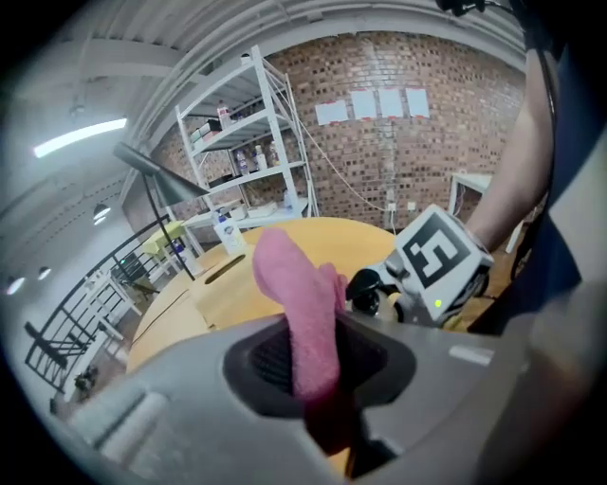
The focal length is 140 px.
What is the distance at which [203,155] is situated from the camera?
154.2 cm

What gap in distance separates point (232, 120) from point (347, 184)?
1481 mm

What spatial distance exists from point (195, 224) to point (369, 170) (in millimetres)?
2114

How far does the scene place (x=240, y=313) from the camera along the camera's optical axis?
308 mm

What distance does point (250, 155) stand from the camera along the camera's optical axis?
1.43m

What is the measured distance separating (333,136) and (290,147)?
450mm

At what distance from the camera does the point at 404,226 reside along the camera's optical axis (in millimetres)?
1512

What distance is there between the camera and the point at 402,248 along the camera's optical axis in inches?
5.20

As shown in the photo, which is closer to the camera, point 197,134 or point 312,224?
point 312,224

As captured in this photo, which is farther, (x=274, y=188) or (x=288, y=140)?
(x=274, y=188)

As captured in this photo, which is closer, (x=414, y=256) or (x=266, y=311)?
(x=414, y=256)

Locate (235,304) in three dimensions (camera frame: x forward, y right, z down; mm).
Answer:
(314, -181, 158)

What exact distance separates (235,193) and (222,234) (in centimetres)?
156.9

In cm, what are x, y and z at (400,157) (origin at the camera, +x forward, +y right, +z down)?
(113.2, 89.3, -81.6)

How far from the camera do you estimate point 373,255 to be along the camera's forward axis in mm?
385

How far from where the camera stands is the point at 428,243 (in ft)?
0.34

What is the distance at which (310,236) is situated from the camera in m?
0.55
